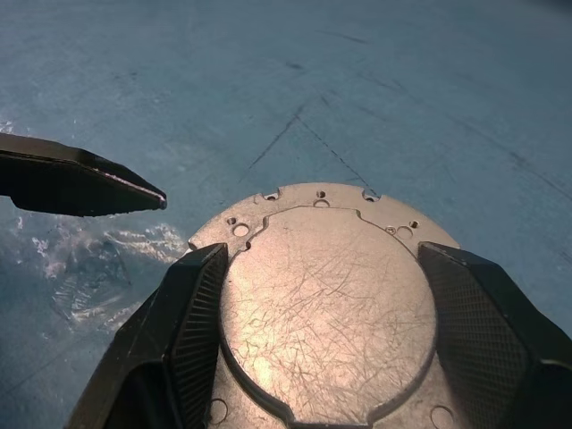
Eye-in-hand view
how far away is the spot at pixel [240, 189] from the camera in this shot around 0.173 m
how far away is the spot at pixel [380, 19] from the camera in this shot around 0.300 m
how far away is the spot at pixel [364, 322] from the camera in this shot around 0.085 m
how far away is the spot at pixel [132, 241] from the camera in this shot around 0.152 m
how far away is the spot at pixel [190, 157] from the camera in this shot around 0.186 m
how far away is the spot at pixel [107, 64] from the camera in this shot around 0.242 m
